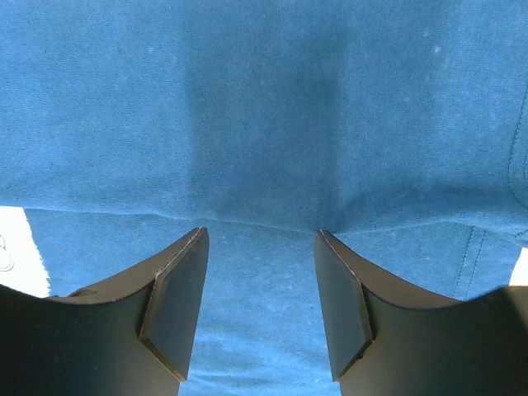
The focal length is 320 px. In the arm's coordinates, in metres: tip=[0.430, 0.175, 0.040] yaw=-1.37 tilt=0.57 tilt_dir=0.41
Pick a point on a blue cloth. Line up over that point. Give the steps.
Blue cloth: pixel (266, 123)
Going straight down, the gripper lands at: (265, 219)
Gap right in the picture ~ 0.001 m
Gap up in the picture ~ 0.050 m
Picture right, in the arm's axes = (cos(yaw), sin(yaw)) = (cos(-1.37), sin(-1.37)) = (0.199, -0.980)
Picture up, in the arm's axes = (-sin(yaw), cos(yaw)) = (0.980, 0.199)
Move = gap right * picture right + gap up * picture up = 0.001 * (0.199, -0.980) + 0.050 * (0.980, 0.199) = (0.049, 0.009) m
New position = tip + move = (0.430, 0.175) + (0.049, 0.009) = (0.479, 0.184) m
Length of the move = sqrt(0.049**2 + 0.009**2) = 0.050 m
Already lined up (within 0.02 m)? 0.050 >= 0.02, so no
